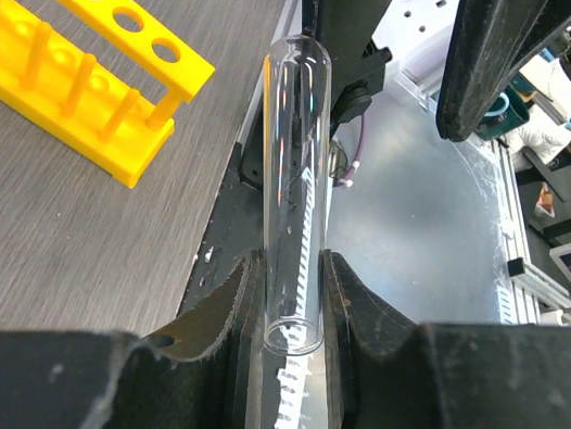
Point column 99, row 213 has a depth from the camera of 330 mm.
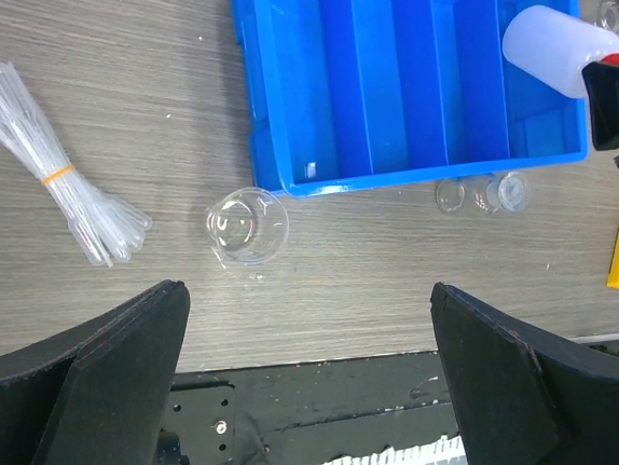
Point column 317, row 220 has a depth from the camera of 408 mm.
